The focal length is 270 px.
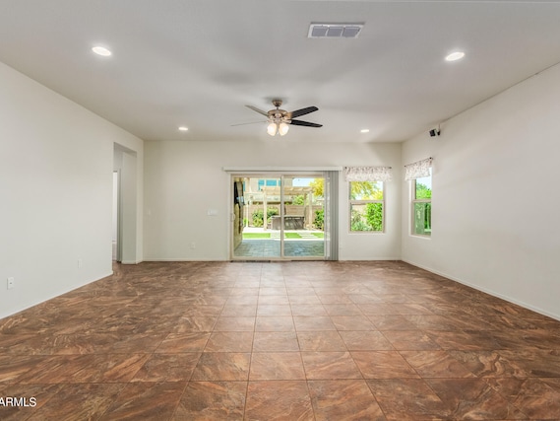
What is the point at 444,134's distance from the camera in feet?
15.7

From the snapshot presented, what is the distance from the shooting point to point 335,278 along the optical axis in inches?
184

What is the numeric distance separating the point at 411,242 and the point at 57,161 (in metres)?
6.42

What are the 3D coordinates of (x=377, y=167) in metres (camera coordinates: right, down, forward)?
(2.25, -1.00, 6.27)

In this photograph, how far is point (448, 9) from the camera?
209 centimetres

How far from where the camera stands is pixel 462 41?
98.1 inches

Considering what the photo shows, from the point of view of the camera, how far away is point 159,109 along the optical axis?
427 centimetres

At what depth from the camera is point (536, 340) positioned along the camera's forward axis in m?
2.39

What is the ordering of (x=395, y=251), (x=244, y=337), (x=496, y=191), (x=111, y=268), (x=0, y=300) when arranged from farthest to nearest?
(x=395, y=251) > (x=111, y=268) > (x=496, y=191) > (x=0, y=300) > (x=244, y=337)

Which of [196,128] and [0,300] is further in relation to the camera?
[196,128]

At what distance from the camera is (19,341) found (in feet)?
7.87

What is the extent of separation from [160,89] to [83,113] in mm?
1617

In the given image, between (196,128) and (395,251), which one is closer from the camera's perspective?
(196,128)

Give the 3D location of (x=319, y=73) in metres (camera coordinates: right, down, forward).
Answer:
(0.45, -1.56, 3.10)

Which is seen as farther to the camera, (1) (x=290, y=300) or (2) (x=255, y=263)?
(2) (x=255, y=263)

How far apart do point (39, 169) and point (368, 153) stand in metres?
5.88

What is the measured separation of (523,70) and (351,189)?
3703mm

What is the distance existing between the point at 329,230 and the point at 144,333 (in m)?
4.53

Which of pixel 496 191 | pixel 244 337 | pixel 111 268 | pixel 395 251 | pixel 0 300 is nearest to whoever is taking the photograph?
pixel 244 337

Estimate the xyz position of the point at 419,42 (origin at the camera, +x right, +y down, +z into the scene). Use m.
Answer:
(1.30, -1.55, 2.51)

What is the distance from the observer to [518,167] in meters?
3.36

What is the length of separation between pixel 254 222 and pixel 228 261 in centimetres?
121

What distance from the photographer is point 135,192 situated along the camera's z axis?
592 cm
